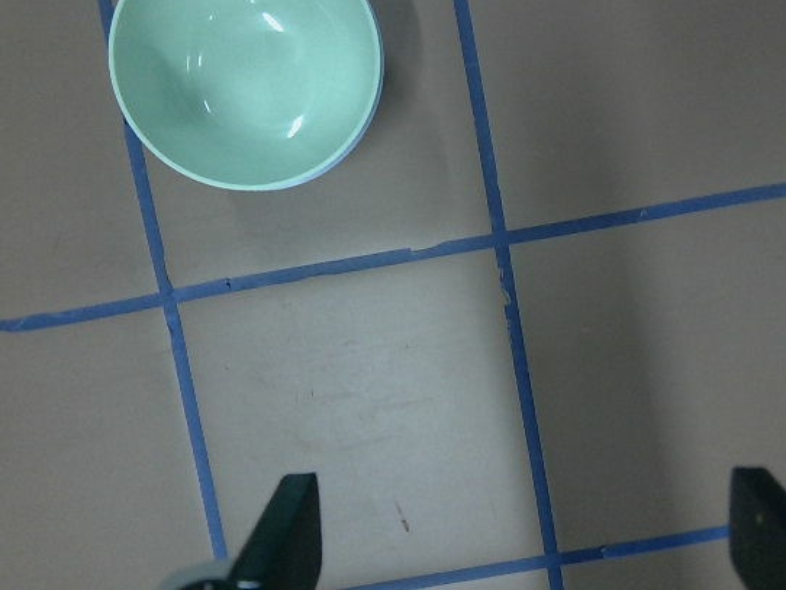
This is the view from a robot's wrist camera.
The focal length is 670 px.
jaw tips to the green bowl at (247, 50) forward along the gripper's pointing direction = 314 millimeters
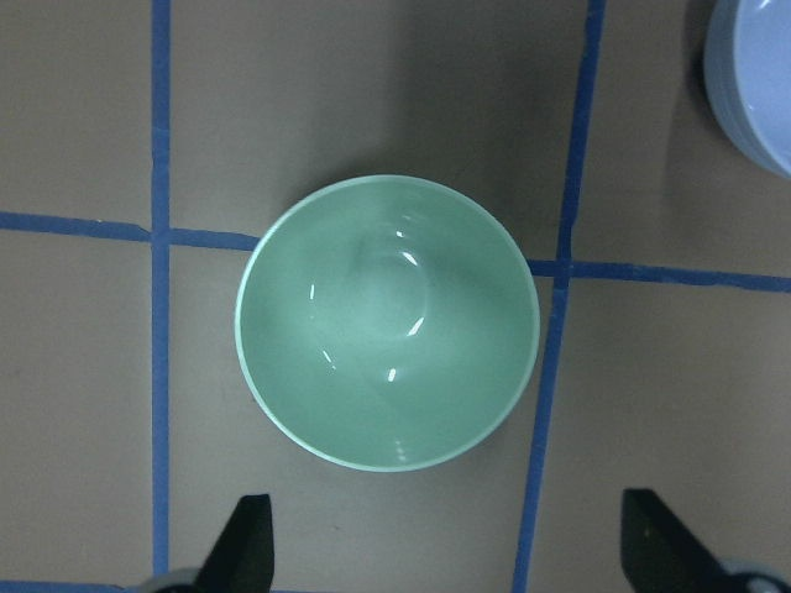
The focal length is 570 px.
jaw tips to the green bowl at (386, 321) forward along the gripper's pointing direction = 191 millimeters
